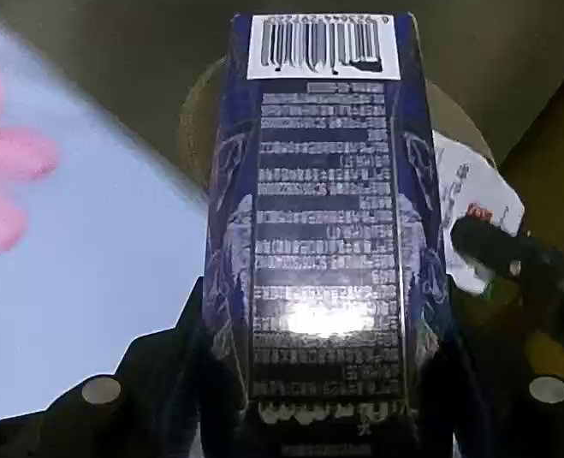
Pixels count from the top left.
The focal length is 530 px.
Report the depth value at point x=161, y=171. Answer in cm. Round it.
Depth: 24 centimetres.

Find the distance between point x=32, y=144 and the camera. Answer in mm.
It's roughly 231 millimetres from the lens.

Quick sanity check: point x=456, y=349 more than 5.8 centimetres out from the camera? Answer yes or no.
yes

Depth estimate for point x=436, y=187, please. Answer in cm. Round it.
Its depth is about 10 centimetres.

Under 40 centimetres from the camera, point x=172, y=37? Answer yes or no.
no

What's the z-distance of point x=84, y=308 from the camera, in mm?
Looks like 203 millimetres.

